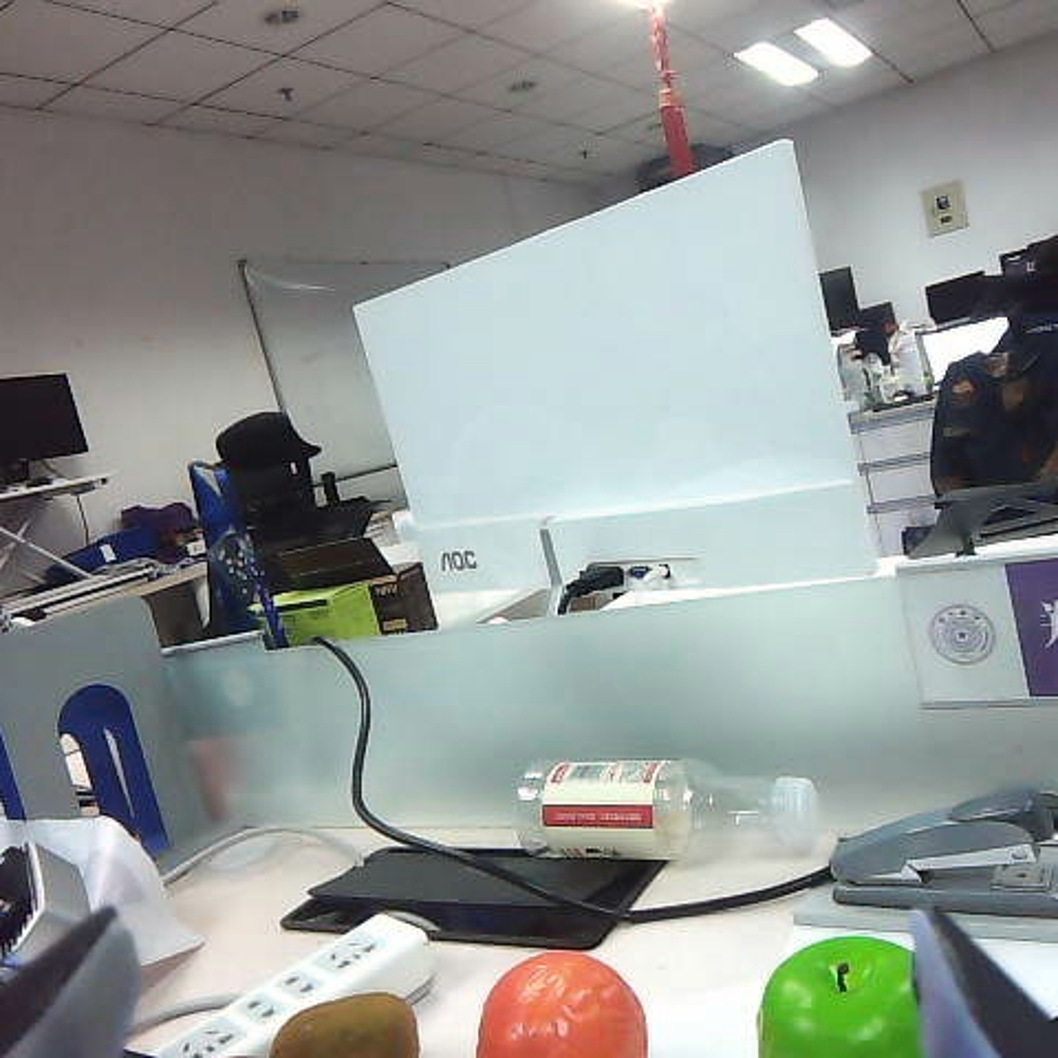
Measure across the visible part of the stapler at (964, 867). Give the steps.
Actual size ≈ 5.7 cm
Endpoints: (963, 911), (967, 801)
Apparent size = sqrt((967 - 963)^2 + (911 - 801)^2) = 110 px
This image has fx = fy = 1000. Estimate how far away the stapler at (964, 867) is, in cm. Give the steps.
Distance = focal length * actual size / apparent size = 1000 * 5.7 / 110 = 51.8 cm
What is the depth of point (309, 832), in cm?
86.7
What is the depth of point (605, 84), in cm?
520.9
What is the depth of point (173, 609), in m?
3.601
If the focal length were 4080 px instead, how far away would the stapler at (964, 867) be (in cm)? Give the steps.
Distance = focal length * actual size / apparent size = 4080 * 5.7 / 110 = 211.4 cm
